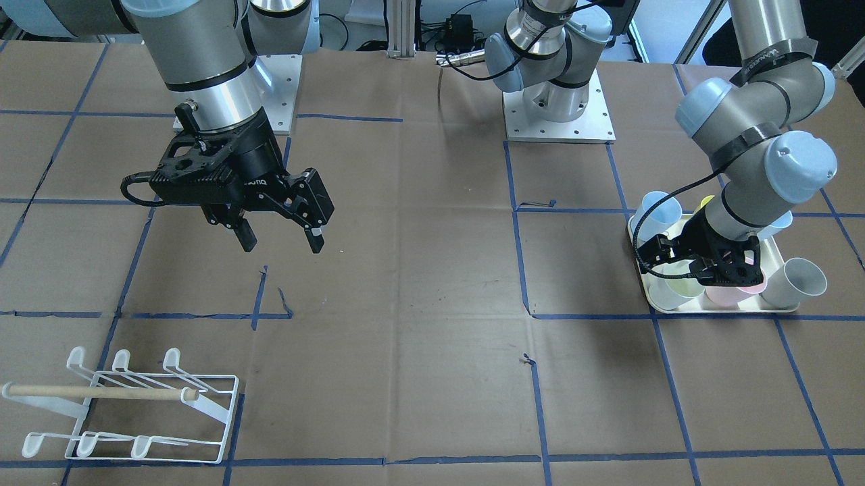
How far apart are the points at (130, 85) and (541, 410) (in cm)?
114.8
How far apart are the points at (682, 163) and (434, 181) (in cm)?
56.4
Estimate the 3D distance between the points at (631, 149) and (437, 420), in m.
0.75
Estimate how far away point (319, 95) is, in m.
1.12
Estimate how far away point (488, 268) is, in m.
0.91
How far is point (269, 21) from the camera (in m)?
0.90
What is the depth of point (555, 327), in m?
0.86
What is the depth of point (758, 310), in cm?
89.1
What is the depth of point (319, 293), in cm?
86.7
